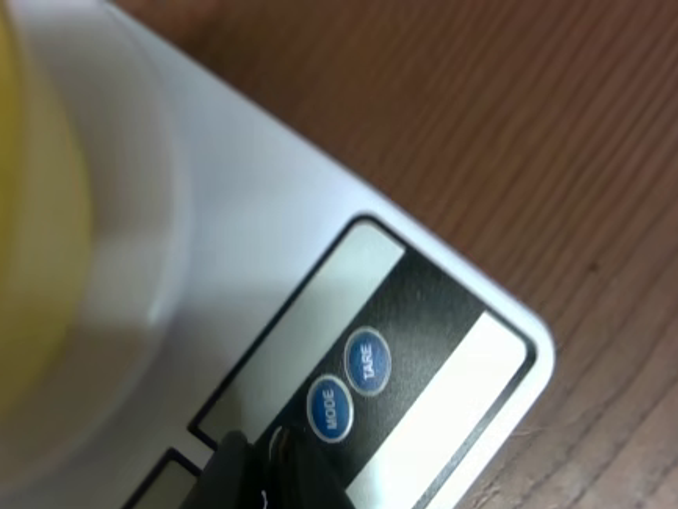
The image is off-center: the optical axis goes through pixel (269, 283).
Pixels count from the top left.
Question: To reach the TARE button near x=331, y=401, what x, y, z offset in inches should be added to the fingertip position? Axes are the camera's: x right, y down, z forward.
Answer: (0.6, -0.2, 1.0)

